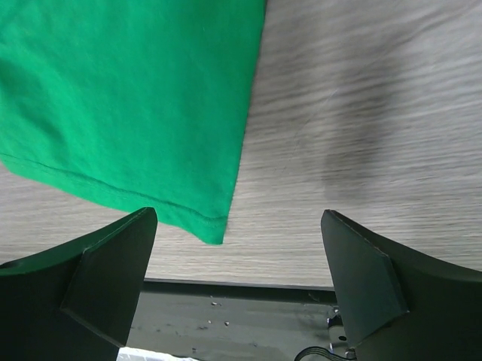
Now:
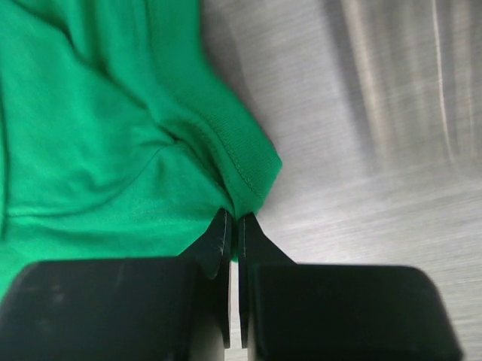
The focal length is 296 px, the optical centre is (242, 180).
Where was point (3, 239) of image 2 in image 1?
out of view
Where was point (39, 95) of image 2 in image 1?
out of view
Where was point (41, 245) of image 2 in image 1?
out of view
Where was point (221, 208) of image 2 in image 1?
moved
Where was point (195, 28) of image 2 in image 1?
moved
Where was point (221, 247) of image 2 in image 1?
on the gripper
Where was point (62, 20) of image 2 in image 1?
out of view
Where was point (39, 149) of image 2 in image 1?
out of view
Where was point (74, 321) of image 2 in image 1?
on the gripper
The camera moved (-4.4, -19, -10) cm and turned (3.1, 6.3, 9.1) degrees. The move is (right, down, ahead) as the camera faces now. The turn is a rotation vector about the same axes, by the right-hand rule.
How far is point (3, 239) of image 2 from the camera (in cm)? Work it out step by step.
Match in image 1: out of view, so can't triangulate
Estimated depth ≈ 17.7 cm
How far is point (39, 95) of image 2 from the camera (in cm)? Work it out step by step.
Match in image 1: out of view, so can't triangulate
Estimated depth ≈ 13.2 cm
